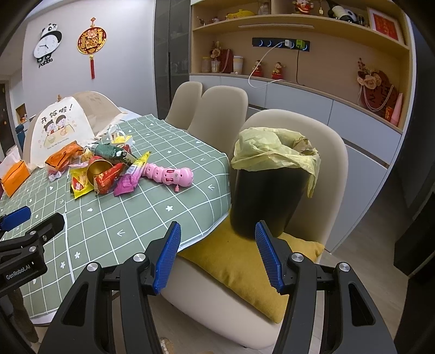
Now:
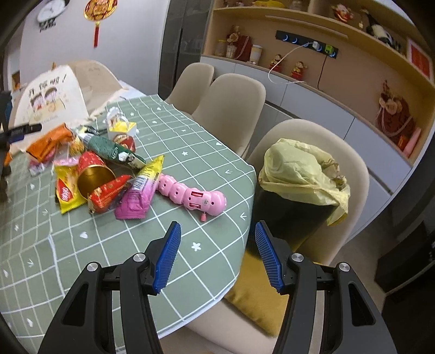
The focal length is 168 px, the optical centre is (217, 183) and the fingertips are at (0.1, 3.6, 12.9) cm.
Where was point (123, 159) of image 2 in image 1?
[119, 155]
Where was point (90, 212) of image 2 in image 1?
[96, 194]
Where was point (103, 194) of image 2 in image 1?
[104, 176]
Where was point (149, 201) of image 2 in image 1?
[137, 180]
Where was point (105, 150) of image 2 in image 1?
[107, 152]
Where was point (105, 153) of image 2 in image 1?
[107, 154]
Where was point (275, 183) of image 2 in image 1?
[240, 160]
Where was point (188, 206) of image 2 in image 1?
[166, 182]
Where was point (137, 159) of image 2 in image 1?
[130, 155]
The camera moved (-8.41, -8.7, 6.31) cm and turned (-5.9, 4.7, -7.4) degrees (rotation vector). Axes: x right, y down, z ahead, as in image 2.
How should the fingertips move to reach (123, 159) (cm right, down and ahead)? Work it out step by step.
In image 1: (119, 155)
Lens distortion: too large to triangulate
Depth ~ 23.6 cm
Right of the camera ~ -15.1 cm
Down from the camera ~ -3.7 cm
Offset = (right, down, depth) - fingertips = (-15.1, -3.7, 23.6) - (0.1, 3.6, 12.9) = (-15.2, -7.3, 10.7) cm
Would closing now pinch that exact spot? no
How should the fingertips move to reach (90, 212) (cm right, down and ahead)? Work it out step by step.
In image 1: (96, 194)
Lens distortion: too large to triangulate
Depth ~ 20.3 cm
Right of the camera ~ -19.7 cm
Down from the camera ~ 4.5 cm
Offset = (right, down, depth) - fingertips = (-19.7, 4.5, 20.3) - (0.1, 3.6, 12.9) = (-19.8, 0.9, 7.4) cm
Would closing now pinch that exact spot? no
